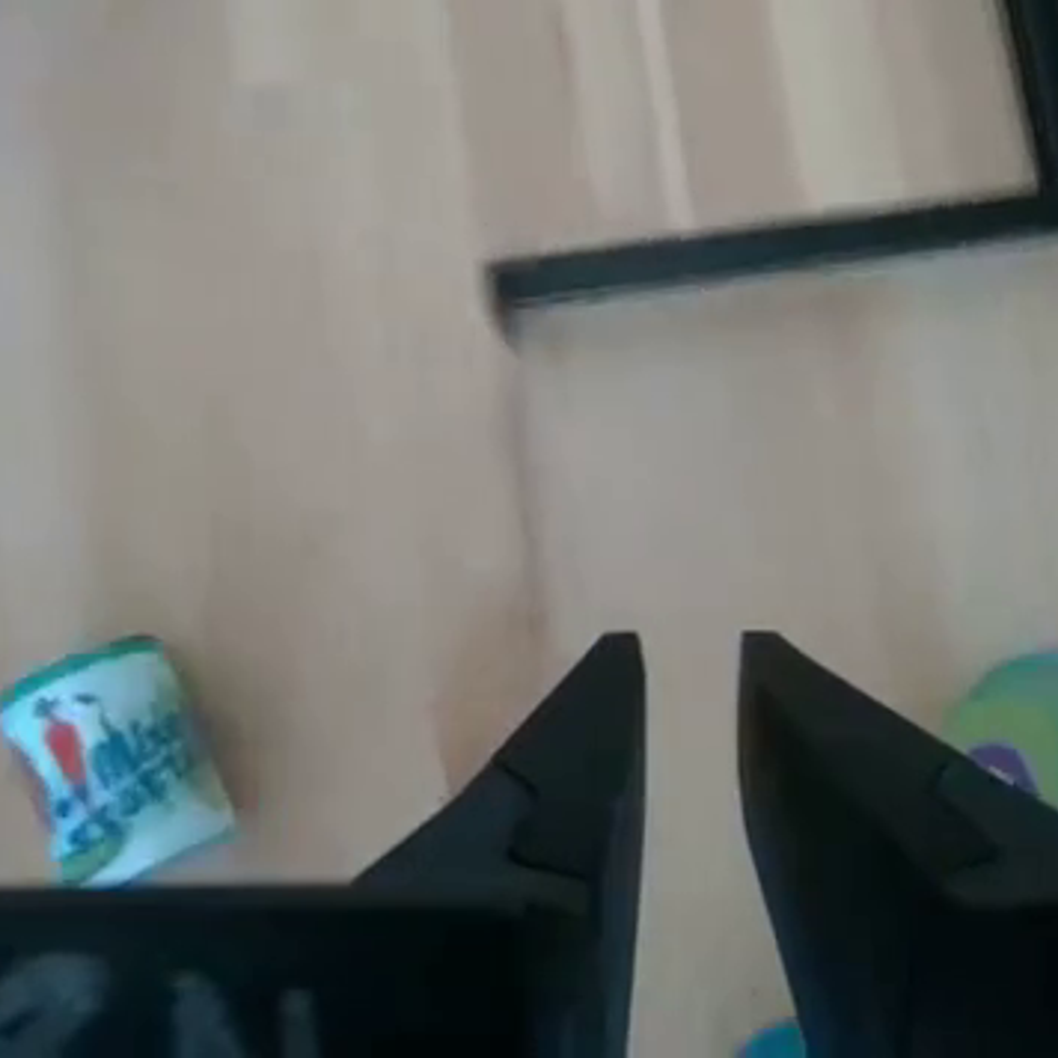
What would the can at [93, 720] measure tip to tip (inches)? I make the can at [93, 720] about 3.2 inches.
